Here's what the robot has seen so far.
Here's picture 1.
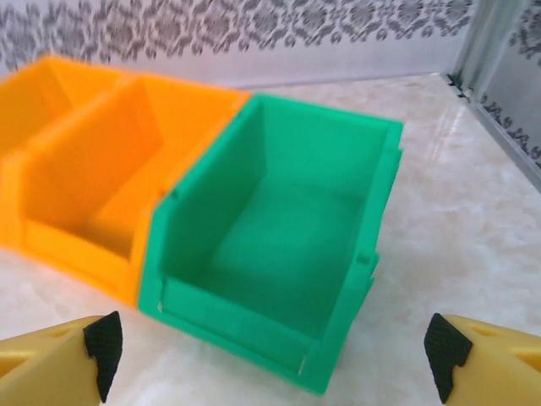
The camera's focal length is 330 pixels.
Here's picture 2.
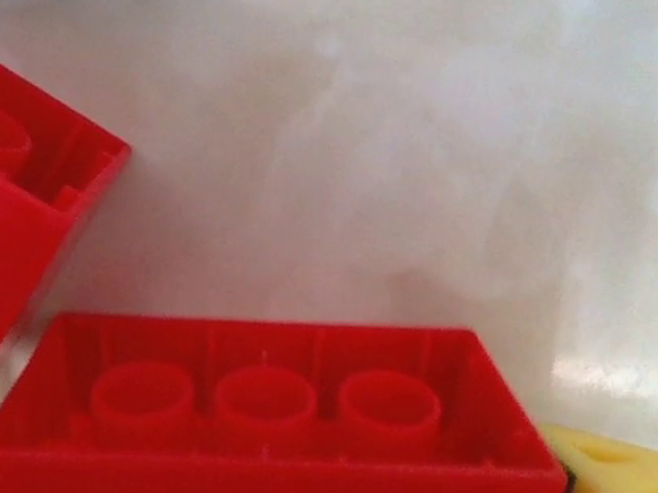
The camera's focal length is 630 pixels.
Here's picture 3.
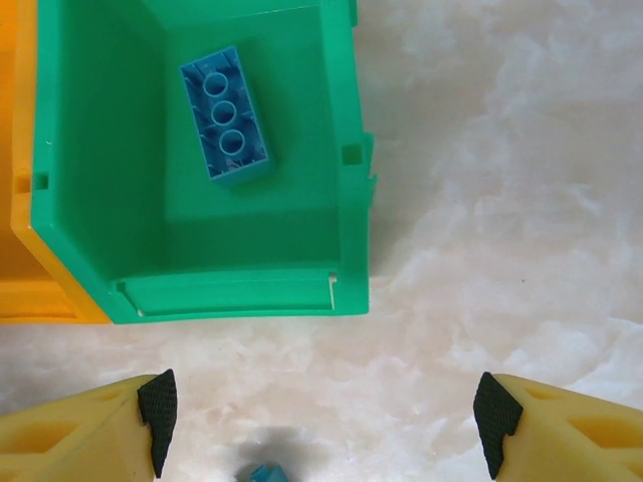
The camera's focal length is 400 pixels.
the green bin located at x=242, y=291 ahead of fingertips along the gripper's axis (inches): 3.0
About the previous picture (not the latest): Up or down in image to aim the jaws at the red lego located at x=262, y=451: up
